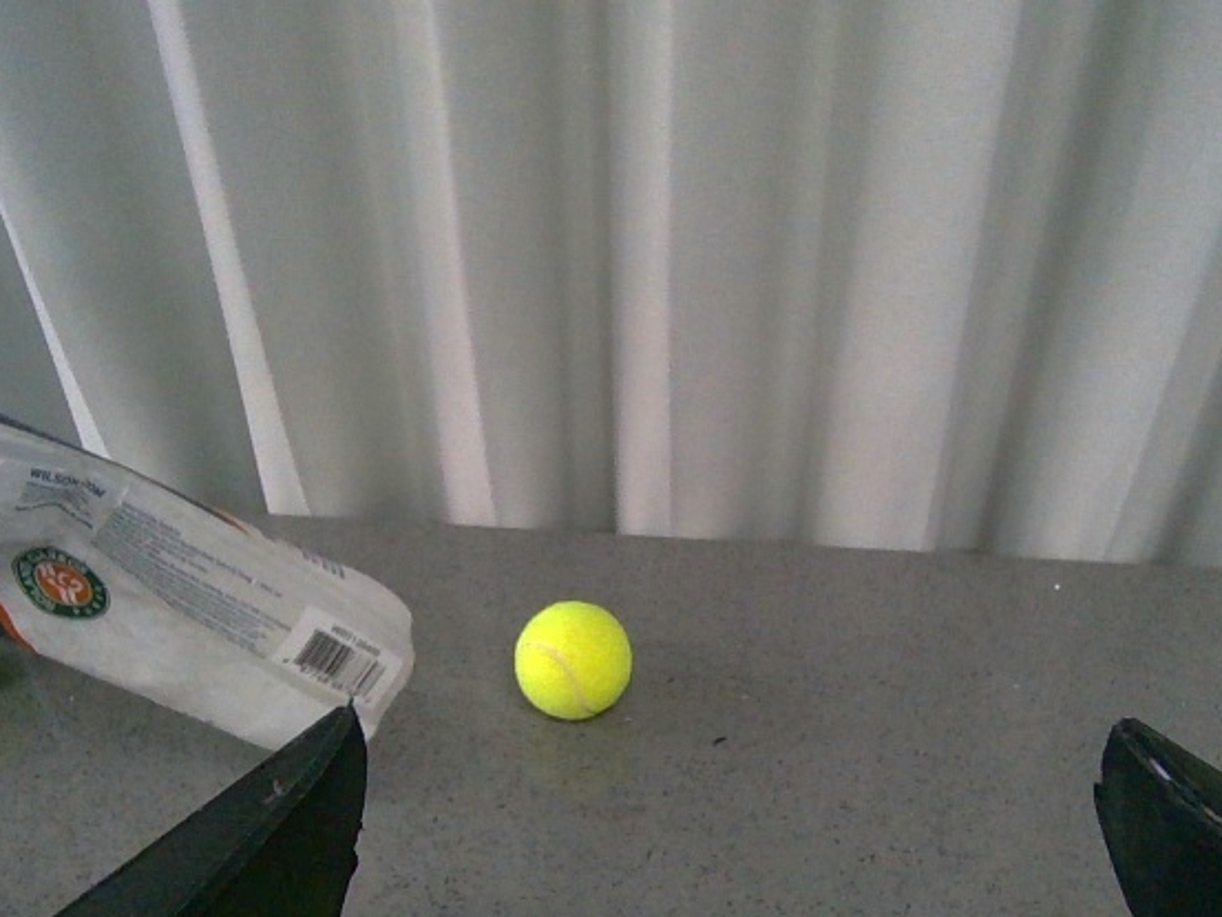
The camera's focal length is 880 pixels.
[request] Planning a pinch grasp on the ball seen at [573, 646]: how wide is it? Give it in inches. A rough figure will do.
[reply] approx. 3 inches
